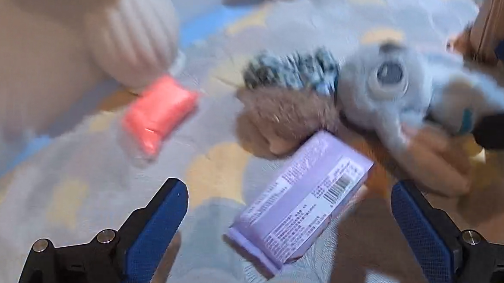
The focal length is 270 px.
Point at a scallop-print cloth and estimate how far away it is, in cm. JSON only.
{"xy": [398, 0], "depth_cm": 29.5}
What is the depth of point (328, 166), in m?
0.144
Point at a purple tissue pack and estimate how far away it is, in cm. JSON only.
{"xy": [303, 203], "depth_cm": 13.2}
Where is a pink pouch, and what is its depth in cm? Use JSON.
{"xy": [158, 114], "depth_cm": 18.2}
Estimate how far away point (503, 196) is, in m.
0.130
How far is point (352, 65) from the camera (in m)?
0.163
